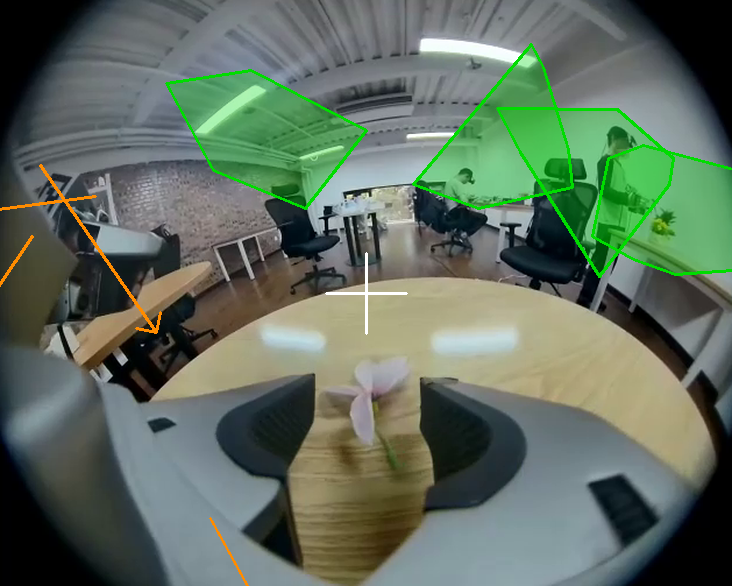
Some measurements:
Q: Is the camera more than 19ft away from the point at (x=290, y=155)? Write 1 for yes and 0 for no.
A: 0
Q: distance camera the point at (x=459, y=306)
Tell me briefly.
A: Maybe 0.7ft.
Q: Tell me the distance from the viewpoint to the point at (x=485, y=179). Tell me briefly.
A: That's 11.6ft.
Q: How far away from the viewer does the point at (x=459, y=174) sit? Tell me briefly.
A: 6.6ft from the camera.
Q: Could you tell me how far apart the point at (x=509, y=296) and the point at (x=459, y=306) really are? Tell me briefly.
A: About 0.3ft apart.
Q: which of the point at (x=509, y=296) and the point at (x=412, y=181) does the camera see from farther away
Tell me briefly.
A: The point at (x=412, y=181) is further away.
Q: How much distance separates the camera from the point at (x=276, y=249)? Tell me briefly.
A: Its depth is about 13.9ft.
